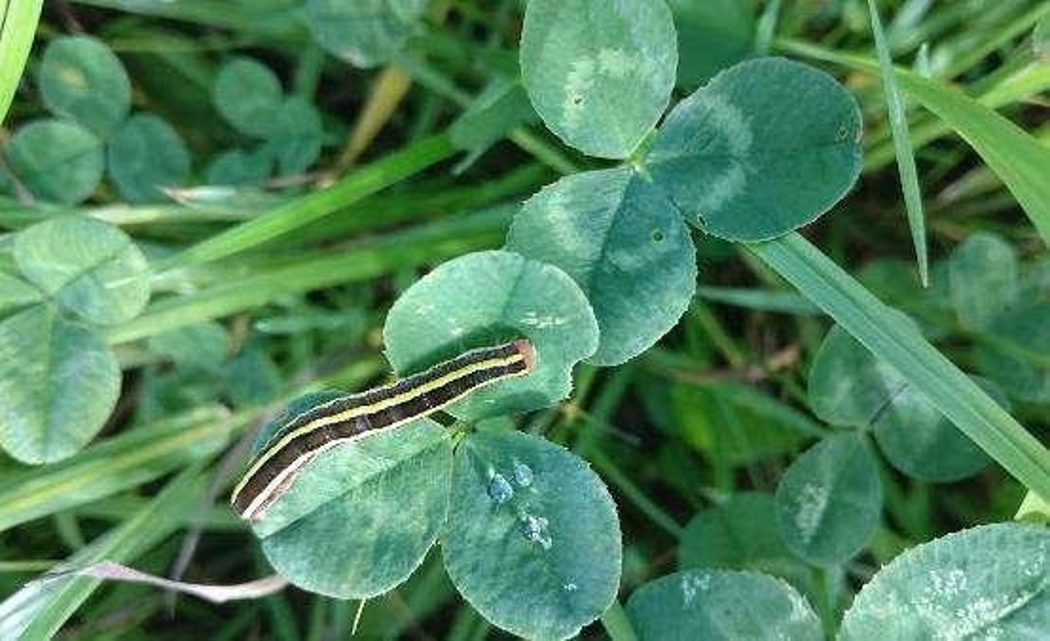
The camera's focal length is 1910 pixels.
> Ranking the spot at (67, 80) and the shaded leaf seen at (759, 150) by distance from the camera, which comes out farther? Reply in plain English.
The farther one is the spot at (67, 80).
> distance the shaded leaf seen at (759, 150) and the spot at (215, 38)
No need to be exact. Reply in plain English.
roughly 11 centimetres
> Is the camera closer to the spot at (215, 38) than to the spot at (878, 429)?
No.
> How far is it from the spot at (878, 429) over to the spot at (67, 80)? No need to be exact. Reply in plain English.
roughly 12 centimetres
